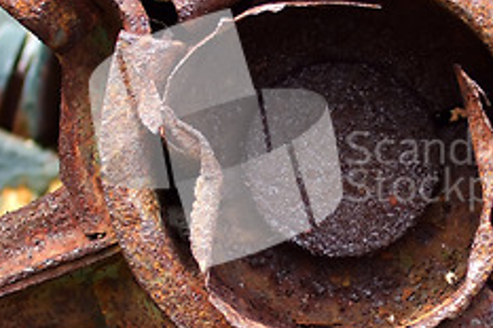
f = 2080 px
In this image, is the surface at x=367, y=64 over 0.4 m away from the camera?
yes

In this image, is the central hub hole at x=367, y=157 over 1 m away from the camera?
no

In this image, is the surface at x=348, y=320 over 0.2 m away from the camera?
yes

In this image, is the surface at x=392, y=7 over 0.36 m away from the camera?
yes

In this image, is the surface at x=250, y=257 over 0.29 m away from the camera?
yes

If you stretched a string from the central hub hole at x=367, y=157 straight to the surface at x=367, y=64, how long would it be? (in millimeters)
28 mm

